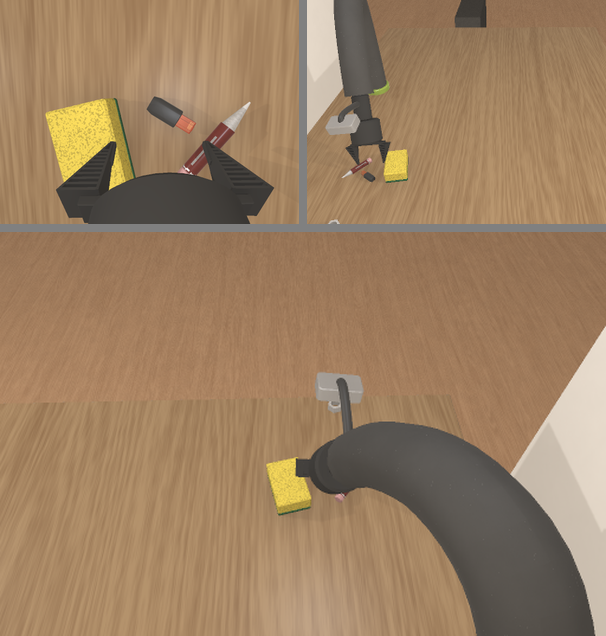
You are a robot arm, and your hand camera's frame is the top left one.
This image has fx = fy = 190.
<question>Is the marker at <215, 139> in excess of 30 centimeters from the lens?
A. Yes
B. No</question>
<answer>B. No</answer>
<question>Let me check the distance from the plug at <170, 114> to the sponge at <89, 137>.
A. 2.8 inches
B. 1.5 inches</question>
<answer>A. 2.8 inches</answer>
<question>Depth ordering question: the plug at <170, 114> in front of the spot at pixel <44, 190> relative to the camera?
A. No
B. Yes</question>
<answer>B. Yes</answer>
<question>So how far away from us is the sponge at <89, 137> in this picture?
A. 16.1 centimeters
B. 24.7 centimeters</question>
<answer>A. 16.1 centimeters</answer>
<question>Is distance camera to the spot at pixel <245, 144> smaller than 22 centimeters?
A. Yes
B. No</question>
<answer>A. Yes</answer>
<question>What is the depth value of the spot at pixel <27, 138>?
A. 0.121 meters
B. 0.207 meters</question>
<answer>B. 0.207 meters</answer>
